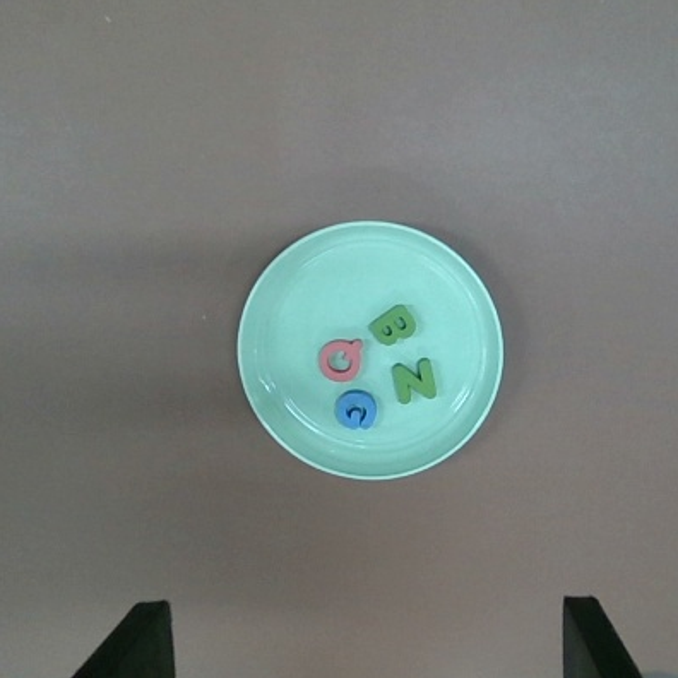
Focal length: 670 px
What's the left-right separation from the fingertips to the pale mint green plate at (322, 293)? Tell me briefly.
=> About 5.3 cm left.
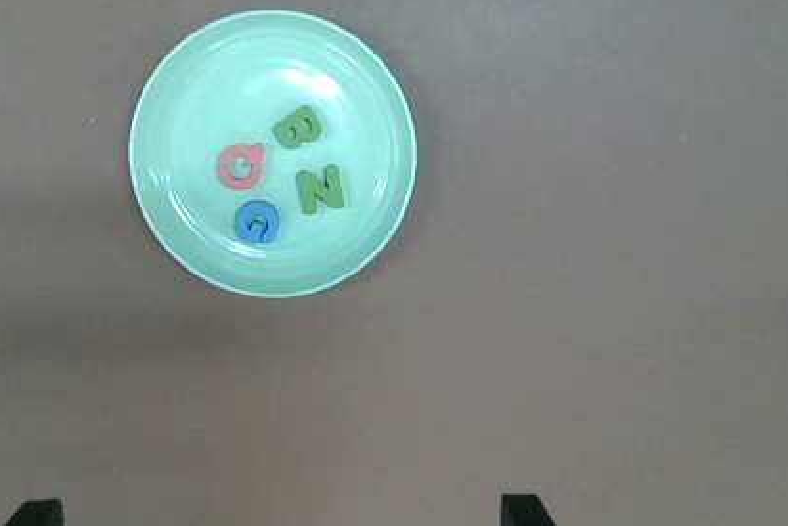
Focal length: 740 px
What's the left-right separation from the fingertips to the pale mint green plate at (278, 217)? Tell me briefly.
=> About 2.4 cm left.
